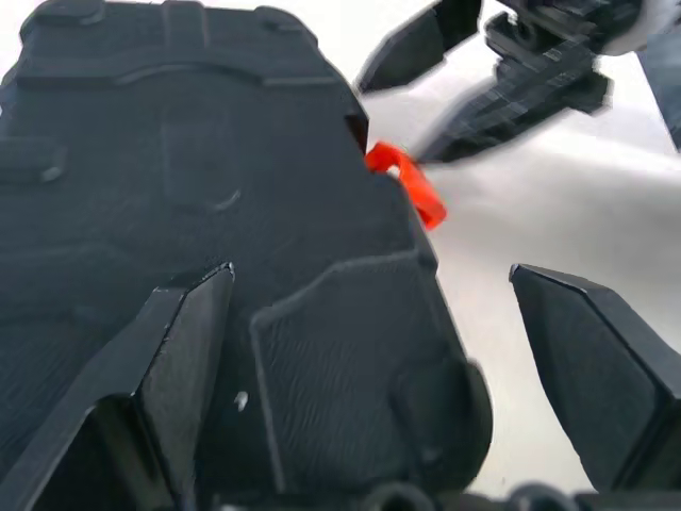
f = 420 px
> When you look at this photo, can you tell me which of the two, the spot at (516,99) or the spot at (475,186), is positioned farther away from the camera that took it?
The spot at (475,186).
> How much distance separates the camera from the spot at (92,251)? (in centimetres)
10.7cm.
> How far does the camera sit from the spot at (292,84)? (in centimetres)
17.1cm.
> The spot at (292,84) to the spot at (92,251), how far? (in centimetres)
10.4cm.
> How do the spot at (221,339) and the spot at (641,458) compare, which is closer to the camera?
The spot at (641,458).
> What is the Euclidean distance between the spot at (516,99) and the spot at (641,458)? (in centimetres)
12.2cm.
